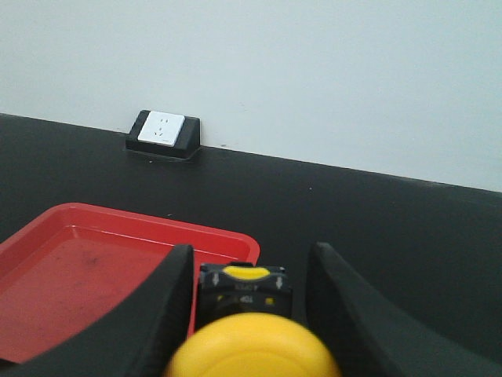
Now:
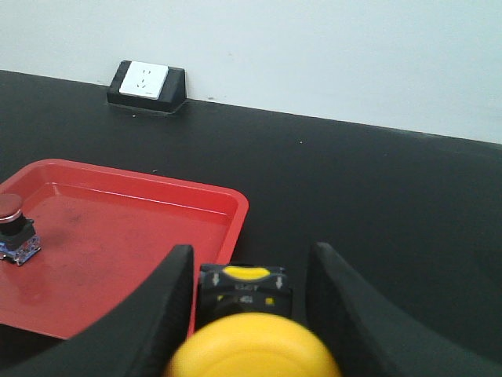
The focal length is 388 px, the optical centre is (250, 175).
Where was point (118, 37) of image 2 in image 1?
[138, 88]
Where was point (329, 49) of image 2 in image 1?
[337, 101]
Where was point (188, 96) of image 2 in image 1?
[202, 144]
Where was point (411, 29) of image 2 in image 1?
[414, 84]
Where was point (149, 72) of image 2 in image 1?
[166, 121]
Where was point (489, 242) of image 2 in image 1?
[499, 291]
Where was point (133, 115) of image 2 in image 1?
[150, 161]
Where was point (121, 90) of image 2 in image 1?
[139, 138]
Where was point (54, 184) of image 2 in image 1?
[73, 228]
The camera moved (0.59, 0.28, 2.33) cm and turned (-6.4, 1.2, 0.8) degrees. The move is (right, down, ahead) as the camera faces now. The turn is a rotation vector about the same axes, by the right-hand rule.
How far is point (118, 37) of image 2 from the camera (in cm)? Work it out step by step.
Match in image 1: (138, 88)
Lens distortion: small
With the camera's turn undone = (138, 88) rotated by (6.4, -1.2, -0.8) degrees = (124, 42)
Parallax in x = 124 - 118 = 6 px, too small to triangulate
Depth by eye: about 86.1 cm
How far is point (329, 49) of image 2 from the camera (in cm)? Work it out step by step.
Match in image 1: (337, 101)
Lens distortion: small
With the camera's turn undone = (337, 101) rotated by (6.4, -1.2, -0.8) degrees = (329, 54)
Parallax in y = 54 - 49 = 5 px, too small to triangulate
Depth by eye: about 78.1 cm
